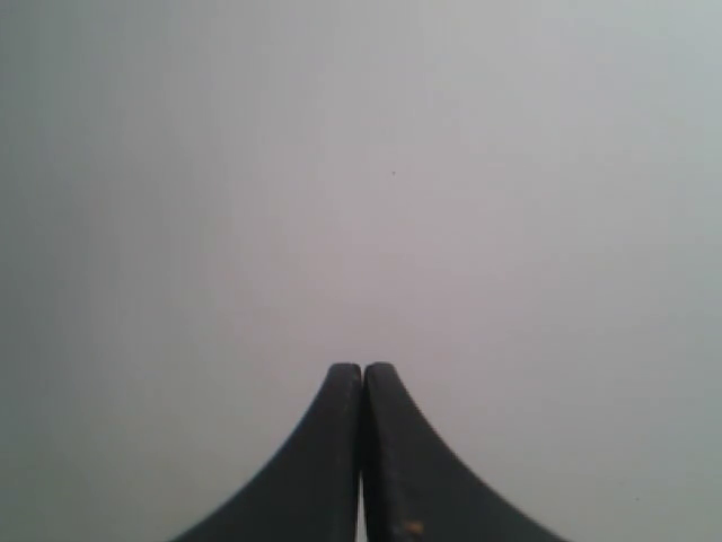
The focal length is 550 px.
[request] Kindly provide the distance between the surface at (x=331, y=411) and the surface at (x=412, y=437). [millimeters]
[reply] Somewhere around 15 mm.
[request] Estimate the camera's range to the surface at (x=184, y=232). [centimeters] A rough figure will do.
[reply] Approximately 36 cm.
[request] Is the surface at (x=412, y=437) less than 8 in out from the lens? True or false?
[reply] true
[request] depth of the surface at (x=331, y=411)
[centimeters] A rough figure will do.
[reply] 9 cm from the camera.
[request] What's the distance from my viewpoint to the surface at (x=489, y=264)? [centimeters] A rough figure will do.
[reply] About 36 cm from the camera.
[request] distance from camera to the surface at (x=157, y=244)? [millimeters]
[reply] That's 365 mm.
